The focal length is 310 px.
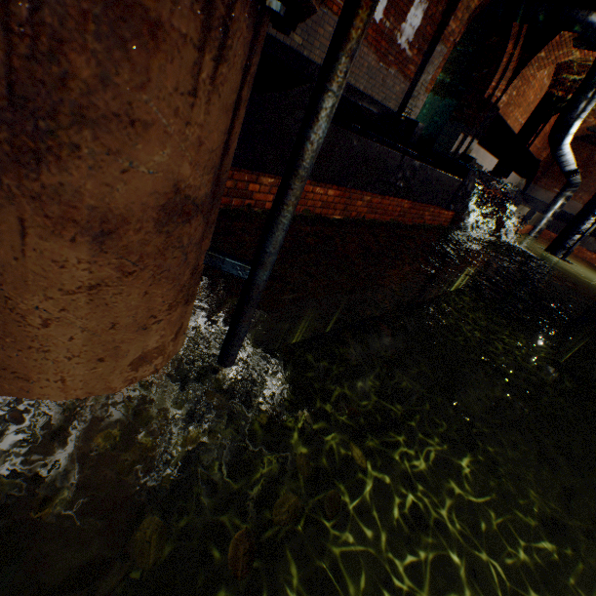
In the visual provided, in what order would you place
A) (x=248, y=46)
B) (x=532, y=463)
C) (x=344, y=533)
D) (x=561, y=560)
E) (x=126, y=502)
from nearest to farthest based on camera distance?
(x=248, y=46)
(x=126, y=502)
(x=344, y=533)
(x=561, y=560)
(x=532, y=463)

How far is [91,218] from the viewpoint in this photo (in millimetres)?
858

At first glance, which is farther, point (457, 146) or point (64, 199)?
point (457, 146)

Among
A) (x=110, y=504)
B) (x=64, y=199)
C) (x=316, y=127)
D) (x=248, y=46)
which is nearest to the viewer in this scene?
(x=64, y=199)

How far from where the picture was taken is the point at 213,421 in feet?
17.2

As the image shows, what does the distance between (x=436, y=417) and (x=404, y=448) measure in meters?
1.73

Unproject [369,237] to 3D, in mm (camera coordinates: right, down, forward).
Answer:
(1405, -1203, 6195)

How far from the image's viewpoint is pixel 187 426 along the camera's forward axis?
497 centimetres

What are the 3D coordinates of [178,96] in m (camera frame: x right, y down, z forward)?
(-0.31, -0.52, 0.80)

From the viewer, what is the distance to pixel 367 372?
8164mm

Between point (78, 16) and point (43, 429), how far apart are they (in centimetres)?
127

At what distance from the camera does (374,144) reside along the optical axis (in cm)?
442

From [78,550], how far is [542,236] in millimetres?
25314

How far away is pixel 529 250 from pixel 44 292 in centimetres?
2543

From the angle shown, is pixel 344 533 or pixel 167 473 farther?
pixel 344 533

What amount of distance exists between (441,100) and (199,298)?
40.4 ft

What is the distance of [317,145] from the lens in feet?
3.59

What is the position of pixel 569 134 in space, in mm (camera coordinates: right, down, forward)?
(7966, -4826, 9235)

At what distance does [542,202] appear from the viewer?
21.4 meters

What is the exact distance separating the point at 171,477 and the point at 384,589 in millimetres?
3648

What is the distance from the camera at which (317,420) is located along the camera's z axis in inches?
255

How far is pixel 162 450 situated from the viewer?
4605mm

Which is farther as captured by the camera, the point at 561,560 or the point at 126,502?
the point at 561,560
